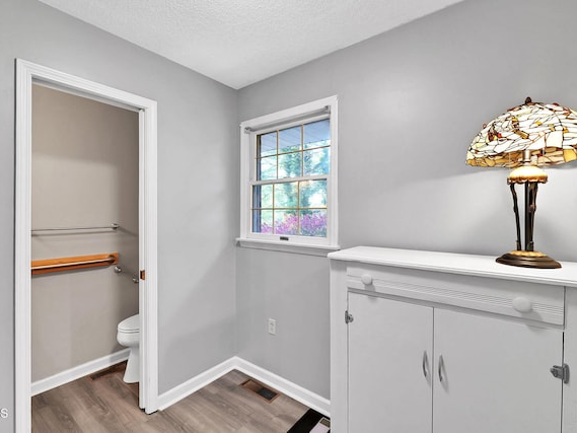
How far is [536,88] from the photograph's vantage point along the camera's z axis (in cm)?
137

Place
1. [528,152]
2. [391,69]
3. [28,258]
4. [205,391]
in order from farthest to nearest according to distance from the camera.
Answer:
[205,391]
[391,69]
[28,258]
[528,152]

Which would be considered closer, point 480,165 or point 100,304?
point 480,165

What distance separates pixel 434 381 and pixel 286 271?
1.22m

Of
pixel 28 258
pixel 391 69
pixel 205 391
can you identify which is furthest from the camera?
pixel 205 391

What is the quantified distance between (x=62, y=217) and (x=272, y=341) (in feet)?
6.73

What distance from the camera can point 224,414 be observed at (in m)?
1.94

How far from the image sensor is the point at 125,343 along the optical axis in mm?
2231

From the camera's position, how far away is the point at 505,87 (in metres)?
1.44

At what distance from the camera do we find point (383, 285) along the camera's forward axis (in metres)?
1.40

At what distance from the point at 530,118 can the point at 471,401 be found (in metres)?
1.13

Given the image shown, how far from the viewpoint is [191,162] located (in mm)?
2216

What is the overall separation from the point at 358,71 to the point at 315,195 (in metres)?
0.89

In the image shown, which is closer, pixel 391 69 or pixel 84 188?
pixel 391 69

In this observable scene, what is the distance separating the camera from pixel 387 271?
1384mm

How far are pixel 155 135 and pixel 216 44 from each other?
2.45 feet

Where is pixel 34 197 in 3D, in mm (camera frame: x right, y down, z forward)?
(-2024, -154, 2190)

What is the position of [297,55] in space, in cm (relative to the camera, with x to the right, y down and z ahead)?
(6, -116, 204)

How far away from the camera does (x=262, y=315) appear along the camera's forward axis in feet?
7.90

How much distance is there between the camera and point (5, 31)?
136 centimetres

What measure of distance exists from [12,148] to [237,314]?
77.4 inches

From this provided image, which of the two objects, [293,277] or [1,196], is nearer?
[1,196]

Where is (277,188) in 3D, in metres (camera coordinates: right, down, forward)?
(-0.10, -0.24, 2.44)
